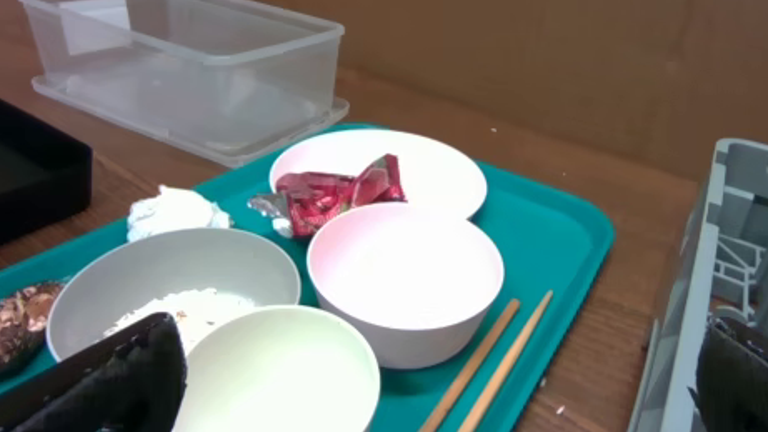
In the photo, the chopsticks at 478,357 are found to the right of the gripper.
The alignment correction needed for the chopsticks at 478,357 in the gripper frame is 2.3 centimeters to the right and 17.7 centimeters down.
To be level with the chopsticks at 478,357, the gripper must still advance 16.9 centimeters.
